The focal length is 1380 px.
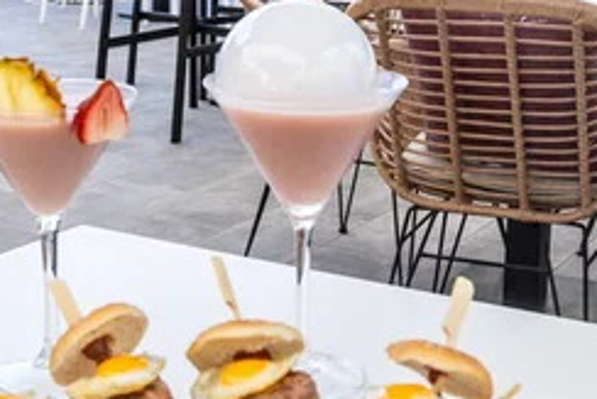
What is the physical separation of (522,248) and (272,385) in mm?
2305

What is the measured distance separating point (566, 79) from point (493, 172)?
26cm

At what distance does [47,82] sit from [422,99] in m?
1.76

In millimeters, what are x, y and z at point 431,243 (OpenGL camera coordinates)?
(380, -127, -3976)

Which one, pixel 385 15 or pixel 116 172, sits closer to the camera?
pixel 385 15

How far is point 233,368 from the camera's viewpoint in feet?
2.81

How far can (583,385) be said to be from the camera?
43.1 inches

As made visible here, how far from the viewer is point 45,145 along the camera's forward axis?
1044 mm

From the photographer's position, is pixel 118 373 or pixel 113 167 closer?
pixel 118 373

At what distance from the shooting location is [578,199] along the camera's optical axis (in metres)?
2.67

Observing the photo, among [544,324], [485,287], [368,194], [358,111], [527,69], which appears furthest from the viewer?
[368,194]

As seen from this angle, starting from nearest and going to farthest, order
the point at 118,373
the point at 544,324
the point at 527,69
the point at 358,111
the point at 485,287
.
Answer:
the point at 118,373 < the point at 358,111 < the point at 544,324 < the point at 527,69 < the point at 485,287

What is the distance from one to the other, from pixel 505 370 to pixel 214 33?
15.4 feet

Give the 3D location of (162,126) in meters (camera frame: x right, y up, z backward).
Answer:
(-0.54, 0.29, -5.51)

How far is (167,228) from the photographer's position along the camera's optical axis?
4.04 meters

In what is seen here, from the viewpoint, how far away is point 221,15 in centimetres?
578

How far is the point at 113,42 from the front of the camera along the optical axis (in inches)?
205

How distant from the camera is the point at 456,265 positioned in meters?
3.76

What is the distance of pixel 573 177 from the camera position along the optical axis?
2.66 m

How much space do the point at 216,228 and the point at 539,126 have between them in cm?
163

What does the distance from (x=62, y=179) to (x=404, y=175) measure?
1.79 m

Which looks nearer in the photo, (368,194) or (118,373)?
(118,373)

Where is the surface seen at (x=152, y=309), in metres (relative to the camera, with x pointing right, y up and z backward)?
(-0.13, -0.10, -1.24)
